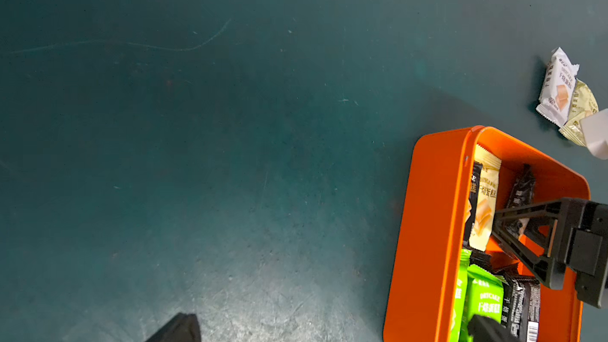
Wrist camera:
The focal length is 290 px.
> Were the white cookie packet @ (559,79) dragged directly toward the gripper, would it drift left or right in this view?
left
> In a sideways sweep starting at the far left edge of the camera view, does the gripper line up with the white cookie packet @ (559,79) before or after its current spot?
after
